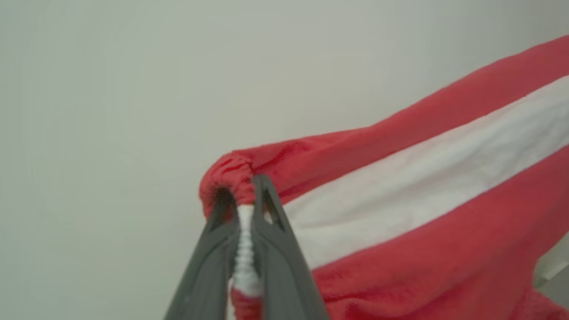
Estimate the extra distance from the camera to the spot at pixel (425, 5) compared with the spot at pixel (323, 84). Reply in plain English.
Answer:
By about 7.6 centimeters.
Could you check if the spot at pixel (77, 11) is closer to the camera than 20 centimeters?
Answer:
No
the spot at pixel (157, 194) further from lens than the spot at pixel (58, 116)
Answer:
Yes
